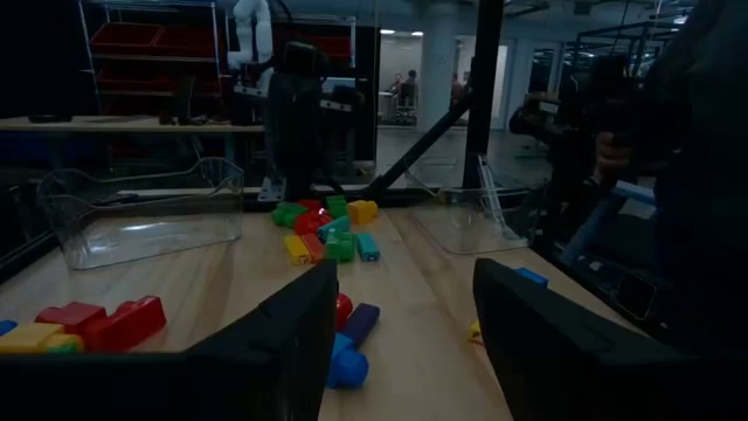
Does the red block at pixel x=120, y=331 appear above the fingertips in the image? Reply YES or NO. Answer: NO.
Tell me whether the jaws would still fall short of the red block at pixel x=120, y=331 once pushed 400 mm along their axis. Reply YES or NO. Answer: NO.
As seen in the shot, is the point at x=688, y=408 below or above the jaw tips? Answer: Below.
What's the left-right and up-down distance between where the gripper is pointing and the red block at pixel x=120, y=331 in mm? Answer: 248 left, 166 down
